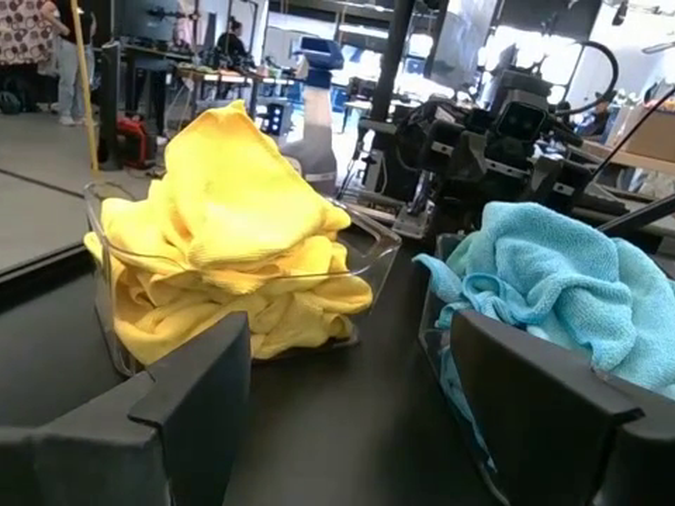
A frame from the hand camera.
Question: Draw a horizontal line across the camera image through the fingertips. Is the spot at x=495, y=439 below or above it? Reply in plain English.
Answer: The spot at x=495, y=439 appears below the fingertips in the camera image.

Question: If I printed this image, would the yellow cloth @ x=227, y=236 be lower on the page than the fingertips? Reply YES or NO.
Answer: NO.

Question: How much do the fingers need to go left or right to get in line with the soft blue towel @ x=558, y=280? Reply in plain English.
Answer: Probably 5.8 in to the right.

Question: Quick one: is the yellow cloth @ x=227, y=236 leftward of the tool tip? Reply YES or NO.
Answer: YES

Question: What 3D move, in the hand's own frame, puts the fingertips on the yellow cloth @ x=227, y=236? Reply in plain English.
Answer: The gripper should go 2.5 in to the left, 1.3 in down and 7.4 in forward.

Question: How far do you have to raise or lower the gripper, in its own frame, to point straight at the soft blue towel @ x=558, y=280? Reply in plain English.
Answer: It's 2.2 in down.

